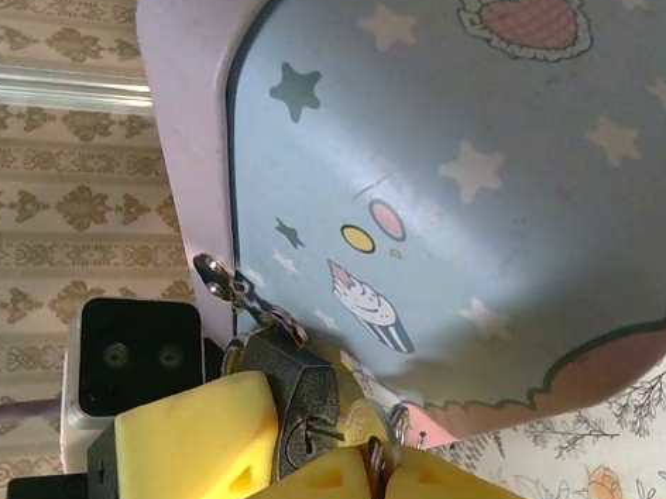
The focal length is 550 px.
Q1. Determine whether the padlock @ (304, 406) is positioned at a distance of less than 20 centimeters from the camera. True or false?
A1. true

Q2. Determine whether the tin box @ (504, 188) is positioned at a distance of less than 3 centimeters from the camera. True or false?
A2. false

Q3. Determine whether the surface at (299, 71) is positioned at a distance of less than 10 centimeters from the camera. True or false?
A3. true

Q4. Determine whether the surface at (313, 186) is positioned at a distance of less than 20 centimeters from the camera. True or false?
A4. true

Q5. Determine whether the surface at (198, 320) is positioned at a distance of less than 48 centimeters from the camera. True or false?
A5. true

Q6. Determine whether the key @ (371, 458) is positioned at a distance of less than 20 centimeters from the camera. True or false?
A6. true

